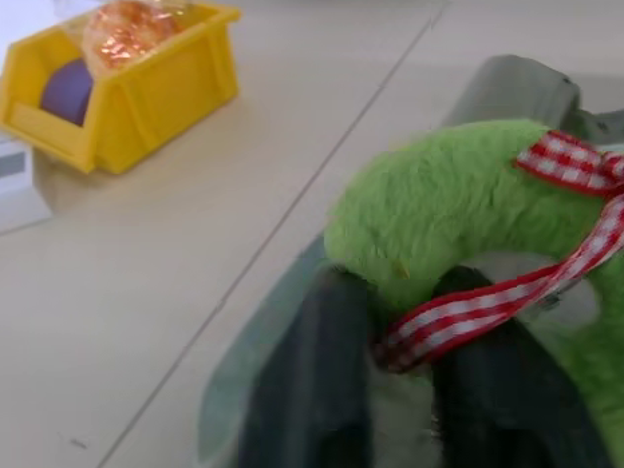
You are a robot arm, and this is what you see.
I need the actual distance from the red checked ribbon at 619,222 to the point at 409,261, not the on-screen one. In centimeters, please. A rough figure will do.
Straight line: 3 cm.

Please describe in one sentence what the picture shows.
Dark gripper fingers are positioned at a fuzzy green ring-shaped item with a checked ribbon, while a yellow bin holding a few items stands in the background on a pale surface.

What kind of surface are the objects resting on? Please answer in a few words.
A pale, smooth surface with a seam

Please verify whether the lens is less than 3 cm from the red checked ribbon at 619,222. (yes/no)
No

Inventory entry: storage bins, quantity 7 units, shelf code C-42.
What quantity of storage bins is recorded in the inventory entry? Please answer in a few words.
7 units

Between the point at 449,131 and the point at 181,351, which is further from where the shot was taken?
The point at 181,351 is further.

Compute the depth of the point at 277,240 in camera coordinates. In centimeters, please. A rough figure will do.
It's about 36 cm away.

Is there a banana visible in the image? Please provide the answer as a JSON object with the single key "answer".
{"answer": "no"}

